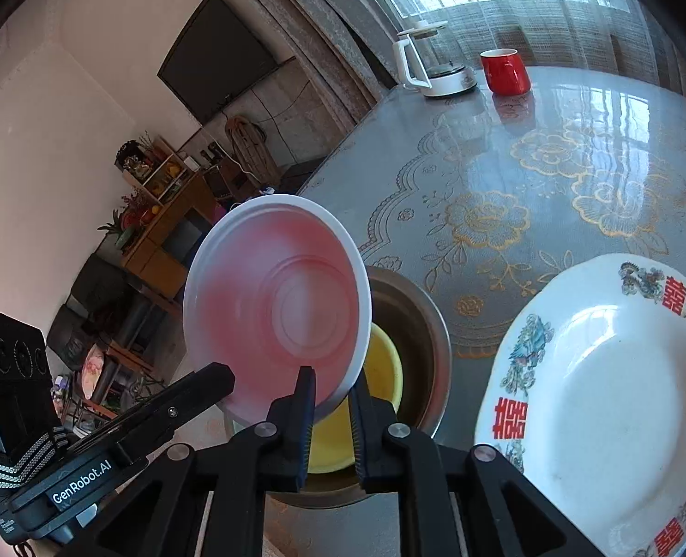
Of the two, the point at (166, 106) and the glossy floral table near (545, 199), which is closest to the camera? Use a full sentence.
The nearer to the camera, of the point at (166, 106) and the glossy floral table near (545, 199), is the glossy floral table near (545, 199).

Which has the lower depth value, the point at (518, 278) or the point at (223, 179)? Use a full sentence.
Looking at the point at (518, 278) and the point at (223, 179), what sits nearer the lens is the point at (518, 278).

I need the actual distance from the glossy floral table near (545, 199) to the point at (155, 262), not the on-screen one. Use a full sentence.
Between the glossy floral table near (545, 199) and the point at (155, 262), the distance is 8.9 feet.

